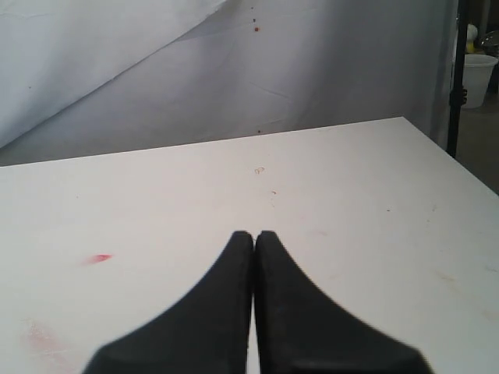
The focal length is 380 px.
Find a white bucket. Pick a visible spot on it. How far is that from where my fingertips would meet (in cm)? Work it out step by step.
Where the fingertips would meet: at (253, 279), depth ≈ 12.0 cm
White bucket: at (479, 65), depth ≈ 241.3 cm
Ahead = object depth - fingertip depth = 241.3 - 12.0 = 229.3 cm
Right of the fingertips ≈ 143.1 cm
Down from the fingertips ≈ -69.3 cm
Total distance = √(ahead² + right² + down²) = √(229.3² + 143.1² + (-69.3)²) = 279.0 cm
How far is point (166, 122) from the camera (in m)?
0.967
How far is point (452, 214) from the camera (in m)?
0.446
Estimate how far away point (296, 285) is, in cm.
8.3
